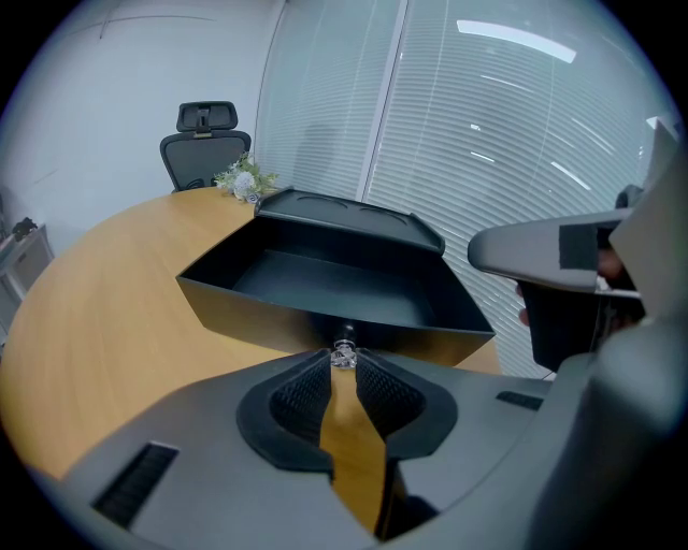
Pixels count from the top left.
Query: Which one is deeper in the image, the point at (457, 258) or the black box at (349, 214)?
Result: The point at (457, 258).
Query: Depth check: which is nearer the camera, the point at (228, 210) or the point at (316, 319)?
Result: The point at (316, 319).
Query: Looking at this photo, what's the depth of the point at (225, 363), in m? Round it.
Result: 0.10 m.
